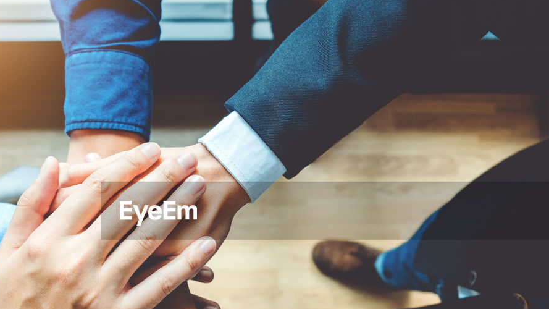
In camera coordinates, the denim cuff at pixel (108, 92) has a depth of 0.668 metres.
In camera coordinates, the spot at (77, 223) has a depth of 0.591 metres.
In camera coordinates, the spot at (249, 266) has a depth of 1.113 metres.
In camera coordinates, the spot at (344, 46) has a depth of 0.560 metres.
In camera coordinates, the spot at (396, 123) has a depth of 1.184 metres.
